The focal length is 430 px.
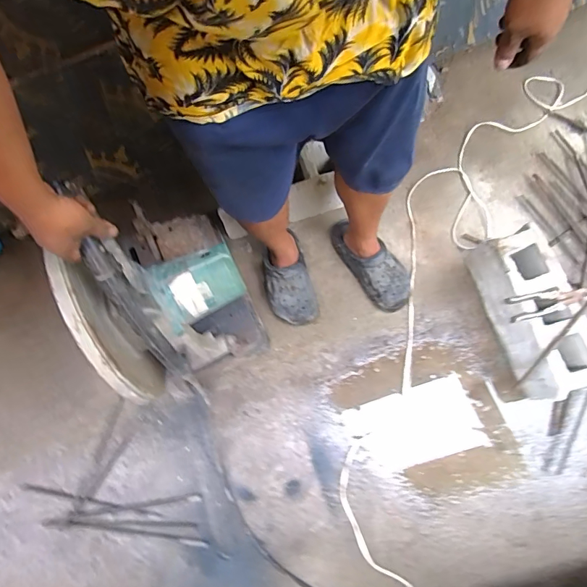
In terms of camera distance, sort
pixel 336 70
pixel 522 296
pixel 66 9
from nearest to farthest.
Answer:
pixel 336 70 → pixel 522 296 → pixel 66 9

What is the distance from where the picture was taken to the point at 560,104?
131.7 centimetres

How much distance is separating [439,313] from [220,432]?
65.5cm

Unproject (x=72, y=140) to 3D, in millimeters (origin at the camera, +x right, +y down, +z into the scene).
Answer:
(-551, -382, 1093)

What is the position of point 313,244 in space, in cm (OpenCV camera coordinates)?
(6.1, -14.2, 124.0)

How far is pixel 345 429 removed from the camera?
1.089 meters

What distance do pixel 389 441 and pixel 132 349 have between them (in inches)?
26.37

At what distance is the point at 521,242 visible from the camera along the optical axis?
0.984m

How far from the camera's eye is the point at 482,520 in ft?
3.290

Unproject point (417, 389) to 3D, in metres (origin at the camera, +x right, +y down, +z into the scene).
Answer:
(0.326, 0.252, 1.110)

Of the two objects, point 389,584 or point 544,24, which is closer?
point 544,24

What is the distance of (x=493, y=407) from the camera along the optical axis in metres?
1.068

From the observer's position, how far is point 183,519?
1.054 meters

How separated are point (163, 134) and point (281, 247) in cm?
43.0

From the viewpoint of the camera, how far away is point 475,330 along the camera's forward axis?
1124mm

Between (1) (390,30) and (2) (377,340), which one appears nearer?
(1) (390,30)

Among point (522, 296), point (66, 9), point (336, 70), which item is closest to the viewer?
point (336, 70)

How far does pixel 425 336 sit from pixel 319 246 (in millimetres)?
386

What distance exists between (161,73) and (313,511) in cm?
97.4

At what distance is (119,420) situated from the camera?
3.675 ft

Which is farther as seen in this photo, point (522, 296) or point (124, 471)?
point (124, 471)

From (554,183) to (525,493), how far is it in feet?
2.829

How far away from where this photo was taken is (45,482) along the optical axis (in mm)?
1105
